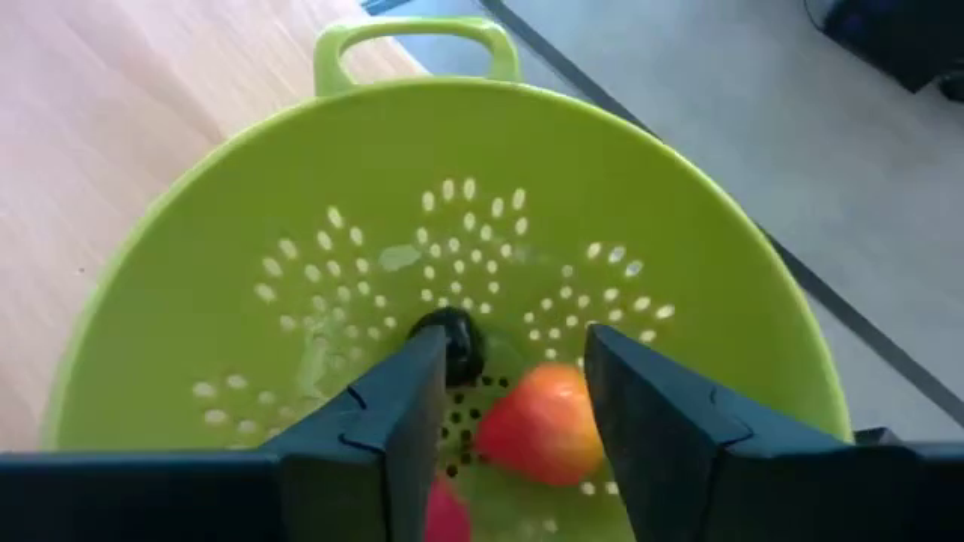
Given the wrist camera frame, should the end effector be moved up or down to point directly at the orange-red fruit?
down

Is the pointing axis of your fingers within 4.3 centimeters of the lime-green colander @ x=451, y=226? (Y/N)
Y

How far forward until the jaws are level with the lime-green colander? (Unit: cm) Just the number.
5.6

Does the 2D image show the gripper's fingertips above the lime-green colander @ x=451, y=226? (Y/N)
N

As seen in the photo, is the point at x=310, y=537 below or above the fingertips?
below

